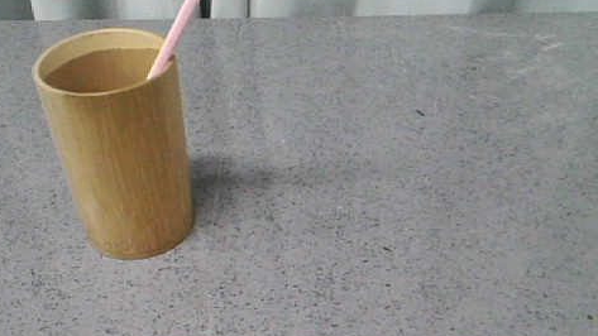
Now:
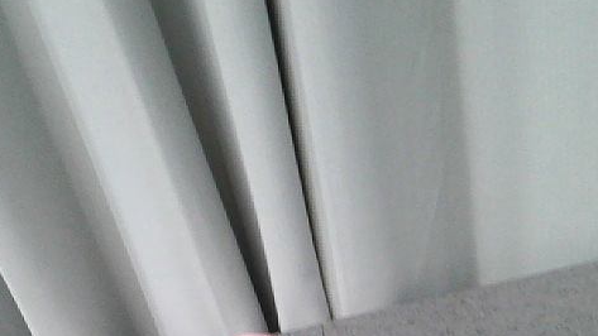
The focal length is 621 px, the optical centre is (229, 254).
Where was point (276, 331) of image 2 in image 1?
[207, 17]
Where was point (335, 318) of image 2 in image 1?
[250, 17]
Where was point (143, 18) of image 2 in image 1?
out of view
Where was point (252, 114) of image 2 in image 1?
out of view
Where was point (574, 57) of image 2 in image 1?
out of view
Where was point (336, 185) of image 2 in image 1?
out of view
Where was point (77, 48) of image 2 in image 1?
out of view
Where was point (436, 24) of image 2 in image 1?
out of view
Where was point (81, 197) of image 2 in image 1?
out of view
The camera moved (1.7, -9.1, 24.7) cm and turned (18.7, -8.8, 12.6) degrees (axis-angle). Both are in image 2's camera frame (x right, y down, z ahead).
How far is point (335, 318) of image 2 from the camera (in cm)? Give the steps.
Match in image 1: (250, 17)
Lens distortion: small
Corrected for the turn = (250, 17) rotated by (-18.7, 8.8, -12.6) degrees = (314, 219)
Parallax in y = 219 - 318 = -99 px
Pixels from centre = 219 - 254 = -35 px
Depth = (focal length × move down - pixels from centre × move ahead) / parallax = (621 × (-9.1) - (-35) × 24.7) / (-99) = (-5651.1 - (-864.5)) / (-99) = -4786.6 / (-99) = 48.3 cm
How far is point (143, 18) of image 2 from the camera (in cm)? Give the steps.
Match in image 1: out of view, so can't triangulate
Depth by eye ≈ 39.3 cm
